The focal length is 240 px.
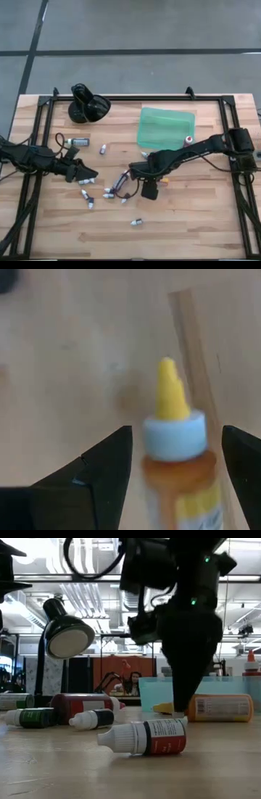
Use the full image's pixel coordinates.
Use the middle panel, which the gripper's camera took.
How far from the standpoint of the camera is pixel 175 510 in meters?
0.110

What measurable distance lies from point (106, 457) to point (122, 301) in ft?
0.248

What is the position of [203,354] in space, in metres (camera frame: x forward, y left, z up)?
(0.113, -0.036, 0.022)

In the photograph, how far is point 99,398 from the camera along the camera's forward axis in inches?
4.95

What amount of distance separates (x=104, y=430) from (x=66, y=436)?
0.84 inches

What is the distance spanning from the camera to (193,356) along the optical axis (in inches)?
4.48

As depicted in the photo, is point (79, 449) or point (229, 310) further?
point (79, 449)

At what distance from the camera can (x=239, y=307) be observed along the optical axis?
0.106 metres

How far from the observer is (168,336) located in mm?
114

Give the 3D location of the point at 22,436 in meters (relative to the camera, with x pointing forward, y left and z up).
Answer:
(0.137, 0.058, -0.020)

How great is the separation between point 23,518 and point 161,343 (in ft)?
0.311

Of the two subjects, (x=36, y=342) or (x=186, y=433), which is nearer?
(x=186, y=433)

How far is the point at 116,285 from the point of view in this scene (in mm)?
113

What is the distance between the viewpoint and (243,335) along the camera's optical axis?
0.108 m

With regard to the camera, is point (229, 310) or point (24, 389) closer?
point (229, 310)

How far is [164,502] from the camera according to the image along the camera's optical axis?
4.38 inches

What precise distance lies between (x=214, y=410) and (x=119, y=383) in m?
0.051

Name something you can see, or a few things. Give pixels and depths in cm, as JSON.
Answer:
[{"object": "orange bottle", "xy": [179, 464], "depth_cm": 10.5}]
